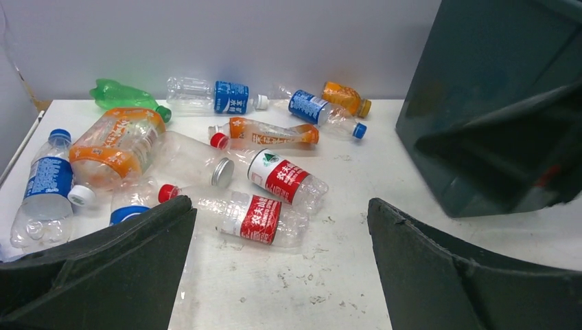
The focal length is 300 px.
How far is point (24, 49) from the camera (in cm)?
54.4
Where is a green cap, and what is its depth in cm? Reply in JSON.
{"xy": [163, 110], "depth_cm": 57.9}
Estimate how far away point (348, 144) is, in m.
0.637
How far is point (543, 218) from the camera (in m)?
0.554
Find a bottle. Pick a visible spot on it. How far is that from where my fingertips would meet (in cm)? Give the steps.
Where the fingertips would meet: pixel (279, 202), depth ≈ 14.9 cm
Bottle: pixel (255, 218), depth ≈ 42.4 cm
Ahead = object depth - fingertip depth = 42.4 - 14.9 = 27.5 cm
Right of the fingertips ≈ -4.3 cm
Down from the fingertips ≈ 5.4 cm
Total distance = sqrt(ahead^2 + right^2 + down^2) = sqrt(27.5^2 + (-4.3)^2 + 5.4^2) = 28.4 cm
